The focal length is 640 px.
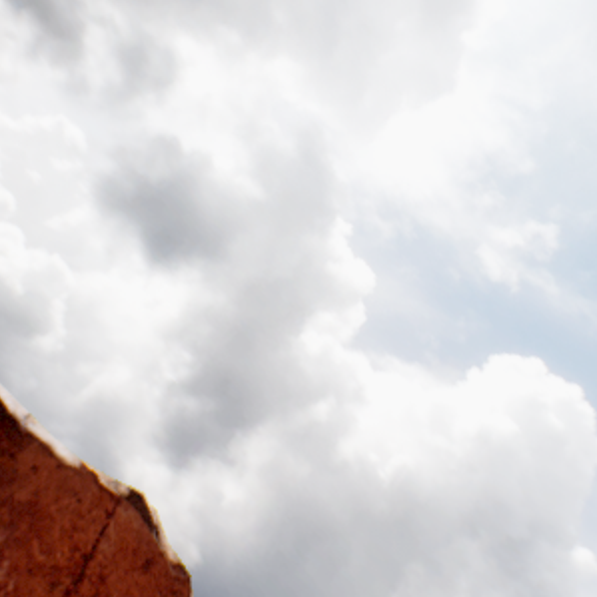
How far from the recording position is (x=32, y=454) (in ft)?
52.9

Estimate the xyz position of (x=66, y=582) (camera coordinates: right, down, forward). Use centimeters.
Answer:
(-522, 636, 1819)

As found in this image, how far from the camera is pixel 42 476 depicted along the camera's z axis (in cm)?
1652

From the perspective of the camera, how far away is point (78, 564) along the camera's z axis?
1826 centimetres

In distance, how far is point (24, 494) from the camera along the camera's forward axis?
16365 millimetres

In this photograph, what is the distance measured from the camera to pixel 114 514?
18725 mm

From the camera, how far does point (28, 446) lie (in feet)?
52.8

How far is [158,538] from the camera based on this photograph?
68.8 ft

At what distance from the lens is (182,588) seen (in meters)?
22.0

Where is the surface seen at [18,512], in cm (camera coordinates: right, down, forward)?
(-583, 429, 1647)

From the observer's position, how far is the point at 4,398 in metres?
15.8

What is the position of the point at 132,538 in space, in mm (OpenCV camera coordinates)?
(-4054, 5912, 19532)

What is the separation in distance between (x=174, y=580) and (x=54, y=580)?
15.1ft
